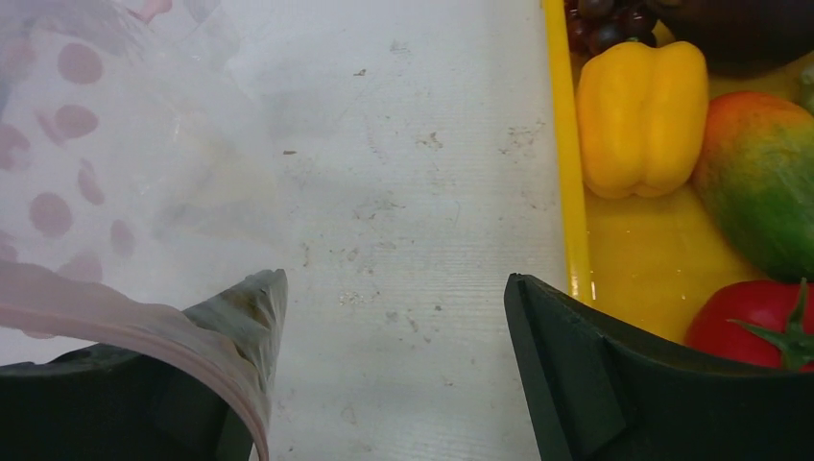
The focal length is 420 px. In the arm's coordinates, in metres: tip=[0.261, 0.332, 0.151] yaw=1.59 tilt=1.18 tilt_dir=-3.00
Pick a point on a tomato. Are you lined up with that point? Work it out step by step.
Tomato: pixel (753, 322)
Going straight down, the gripper lands at: (458, 314)
Offset right in the picture ≈ 0.144 m
Offset up in the picture ≈ -0.012 m
Picture right, in the arm's axes = (cos(yaw), sin(yaw)) = (cos(1.59), sin(1.59)) = (-0.019, 1.000)
Picture up, in the arm's axes = (-sin(yaw), cos(yaw)) = (-1.000, -0.019)
Move = offset right × picture right + offset up × picture up = 0.144 × (-0.019, 1.000) + (-0.012) × (-1.000, -0.019) = (0.009, 0.144) m
Target = tip + move = (0.261, 0.332) + (0.009, 0.144) = (0.270, 0.476) m
Length of the move = √(0.009² + 0.144²) = 0.144 m
Lined up (within 0.02 m)? 0.144 ≥ 0.02, so no
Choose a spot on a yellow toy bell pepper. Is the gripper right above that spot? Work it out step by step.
Yellow toy bell pepper: pixel (642, 88)
Going straight down, the gripper lands at: (458, 314)
Offset right in the picture ≈ 0.113 m
Offset up in the picture ≈ 0.109 m
Picture right, in the arm's axes = (cos(yaw), sin(yaw)) = (cos(1.59), sin(1.59)) = (-0.019, 1.000)
Picture up, in the arm's axes = (-sin(yaw), cos(yaw)) = (-1.000, -0.019)
Move = offset right × picture right + offset up × picture up = 0.113 × (-0.019, 1.000) + 0.109 × (-1.000, -0.019) = (-0.111, 0.111) m
Target = tip + move = (0.261, 0.332) + (-0.111, 0.111) = (0.150, 0.443) m
Length of the move = √((-0.111)² + 0.111²) = 0.157 m
Lined up (within 0.02 m)? 0.157 ≥ 0.02, so no
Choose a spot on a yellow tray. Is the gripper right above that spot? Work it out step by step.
Yellow tray: pixel (651, 259)
Going straight down, the gripper lands at: (458, 314)
Offset right in the picture ≈ 0.123 m
Offset up in the picture ≈ 0.031 m
Picture right, in the arm's axes = (cos(yaw), sin(yaw)) = (cos(1.59), sin(1.59)) = (-0.019, 1.000)
Picture up, in the arm's axes = (-sin(yaw), cos(yaw)) = (-1.000, -0.019)
Move = offset right × picture right + offset up × picture up = 0.123 × (-0.019, 1.000) + 0.031 × (-1.000, -0.019) = (-0.033, 0.122) m
Target = tip + move = (0.261, 0.332) + (-0.033, 0.122) = (0.228, 0.454) m
Length of the move = √((-0.033)² + 0.122²) = 0.126 m
Lined up (within 0.02 m)? 0.126 ≥ 0.02, so no
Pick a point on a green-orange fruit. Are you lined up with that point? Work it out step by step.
Green-orange fruit: pixel (753, 175)
Going straight down, the gripper lands at: (458, 314)
Offset right in the picture ≈ 0.160 m
Offset up in the picture ≈ 0.061 m
Picture right, in the arm's axes = (cos(yaw), sin(yaw)) = (cos(1.59), sin(1.59)) = (-0.019, 1.000)
Picture up, in the arm's axes = (-sin(yaw), cos(yaw)) = (-1.000, -0.019)
Move = offset right × picture right + offset up × picture up = 0.160 × (-0.019, 1.000) + 0.061 × (-1.000, -0.019) = (-0.064, 0.159) m
Target = tip + move = (0.261, 0.332) + (-0.064, 0.159) = (0.197, 0.491) m
Length of the move = √((-0.064)² + 0.159²) = 0.171 m
Lined up (within 0.02 m)? 0.171 ≥ 0.02, so no
